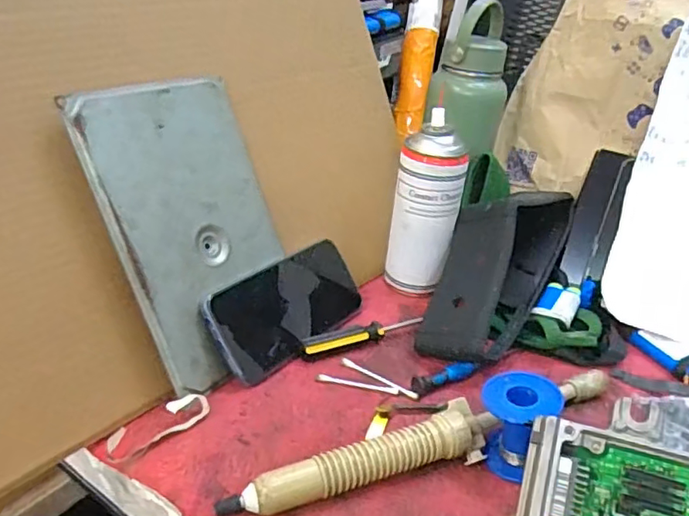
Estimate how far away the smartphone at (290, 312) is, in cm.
50.9
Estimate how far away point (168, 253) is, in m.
0.457
